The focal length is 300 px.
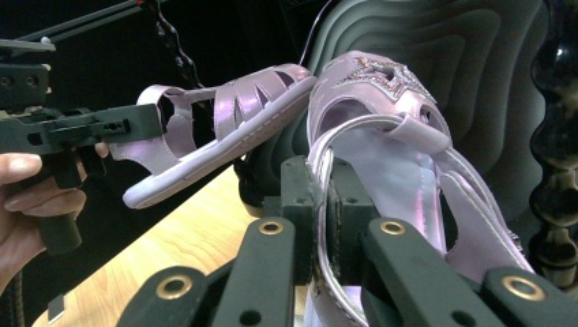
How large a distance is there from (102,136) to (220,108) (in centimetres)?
8.3

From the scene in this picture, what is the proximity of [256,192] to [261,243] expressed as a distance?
0.22m

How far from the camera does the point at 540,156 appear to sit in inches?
4.03

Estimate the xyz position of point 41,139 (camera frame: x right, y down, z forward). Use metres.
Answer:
(-0.157, -0.015, 0.187)

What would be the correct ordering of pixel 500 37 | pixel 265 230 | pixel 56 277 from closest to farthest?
1. pixel 265 230
2. pixel 500 37
3. pixel 56 277

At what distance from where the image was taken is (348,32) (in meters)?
0.33

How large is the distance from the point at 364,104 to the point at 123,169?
116.3 centimetres

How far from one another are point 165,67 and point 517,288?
4.025ft

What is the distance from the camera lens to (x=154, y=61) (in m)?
1.08

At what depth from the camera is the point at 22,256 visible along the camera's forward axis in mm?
229

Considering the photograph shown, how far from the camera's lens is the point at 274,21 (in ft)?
4.54

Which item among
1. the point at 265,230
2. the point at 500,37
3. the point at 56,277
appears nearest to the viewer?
the point at 265,230

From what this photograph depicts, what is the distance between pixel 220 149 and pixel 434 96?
0.536ft

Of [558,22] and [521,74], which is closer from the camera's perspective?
[558,22]

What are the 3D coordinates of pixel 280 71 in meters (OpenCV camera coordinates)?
(-0.006, -0.066, 0.213)

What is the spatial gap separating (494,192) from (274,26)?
4.597 feet

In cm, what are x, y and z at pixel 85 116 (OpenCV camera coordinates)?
(-14.0, -3.2, 20.3)

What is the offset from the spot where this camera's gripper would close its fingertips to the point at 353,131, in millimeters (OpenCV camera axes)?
(19, -20, 13)

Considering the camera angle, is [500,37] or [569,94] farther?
[500,37]

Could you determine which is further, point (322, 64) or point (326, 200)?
point (322, 64)

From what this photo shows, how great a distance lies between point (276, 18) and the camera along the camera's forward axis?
1386 mm

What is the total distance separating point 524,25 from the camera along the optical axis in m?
0.20

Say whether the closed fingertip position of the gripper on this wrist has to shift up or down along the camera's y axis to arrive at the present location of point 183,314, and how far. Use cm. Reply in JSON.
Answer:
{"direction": "down", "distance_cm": 1.8}

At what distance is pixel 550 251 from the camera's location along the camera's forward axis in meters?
0.12

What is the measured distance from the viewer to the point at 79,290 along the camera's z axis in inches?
17.41

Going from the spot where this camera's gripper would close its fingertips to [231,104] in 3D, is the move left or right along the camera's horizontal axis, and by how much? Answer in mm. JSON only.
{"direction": "left", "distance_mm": 48}

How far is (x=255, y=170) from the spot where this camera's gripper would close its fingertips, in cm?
20.5
